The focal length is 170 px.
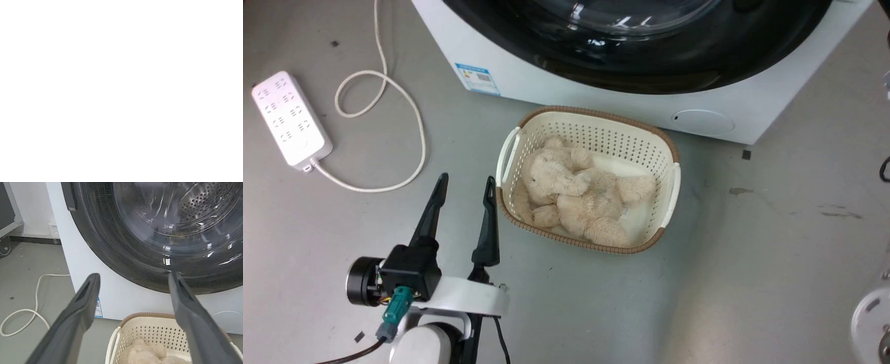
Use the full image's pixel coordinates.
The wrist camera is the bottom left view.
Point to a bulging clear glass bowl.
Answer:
[193,198]

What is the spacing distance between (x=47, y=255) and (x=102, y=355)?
0.759 metres

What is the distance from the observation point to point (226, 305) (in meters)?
0.479

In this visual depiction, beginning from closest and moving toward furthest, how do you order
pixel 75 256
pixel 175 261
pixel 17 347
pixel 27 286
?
1. pixel 175 261
2. pixel 75 256
3. pixel 17 347
4. pixel 27 286

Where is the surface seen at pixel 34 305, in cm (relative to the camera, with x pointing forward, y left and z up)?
(77.4, 37.1, -13.9)

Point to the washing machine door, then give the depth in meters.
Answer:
[98,234], 0.393 meters

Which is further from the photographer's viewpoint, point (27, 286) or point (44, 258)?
point (44, 258)

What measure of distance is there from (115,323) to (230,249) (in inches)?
18.45

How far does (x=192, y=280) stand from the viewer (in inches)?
15.47

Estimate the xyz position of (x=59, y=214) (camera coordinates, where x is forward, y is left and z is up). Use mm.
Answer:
(420, 148, 138)

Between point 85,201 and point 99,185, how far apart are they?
0.044 m

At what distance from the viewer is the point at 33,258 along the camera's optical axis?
3.563 ft

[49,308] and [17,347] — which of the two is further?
[49,308]

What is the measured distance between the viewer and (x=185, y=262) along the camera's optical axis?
395 mm

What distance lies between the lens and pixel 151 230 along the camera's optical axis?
42.7cm

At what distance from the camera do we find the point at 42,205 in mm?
1062

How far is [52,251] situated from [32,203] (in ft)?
1.009

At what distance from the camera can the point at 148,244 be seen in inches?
17.05

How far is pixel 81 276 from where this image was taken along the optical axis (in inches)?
20.99
